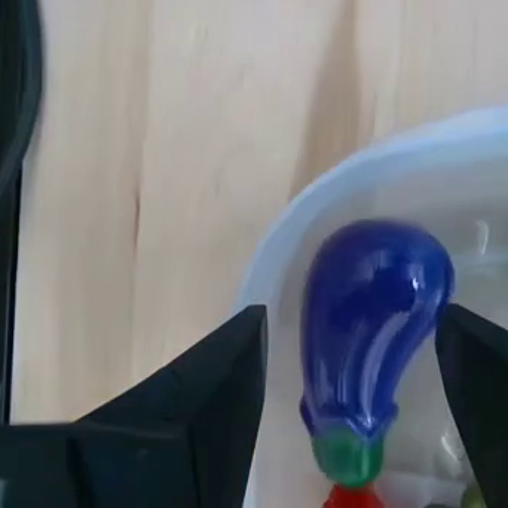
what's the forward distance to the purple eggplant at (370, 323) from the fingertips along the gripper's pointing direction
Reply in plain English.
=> The fingertips would draw even with the purple eggplant at (370, 323) after a forward move of 0.010 m.
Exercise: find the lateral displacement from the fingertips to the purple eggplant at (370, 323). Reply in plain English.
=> Relative to the jaws, the side-to-side position of the purple eggplant at (370, 323) is 0.004 m right.
